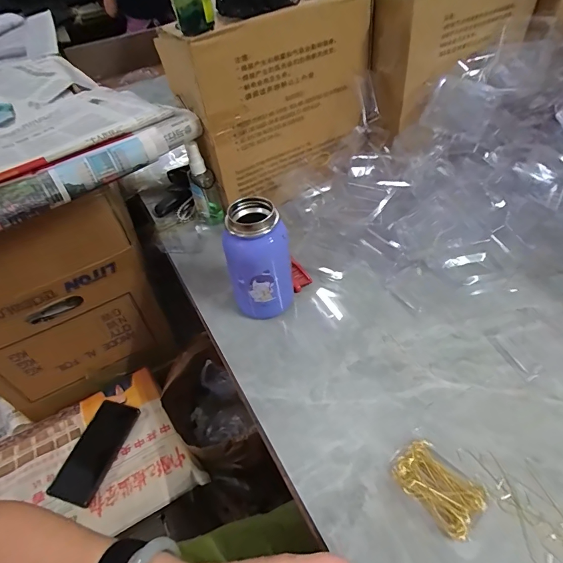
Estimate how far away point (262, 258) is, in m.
0.430
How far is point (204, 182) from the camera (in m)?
0.587
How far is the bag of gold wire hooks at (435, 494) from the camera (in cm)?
33.0
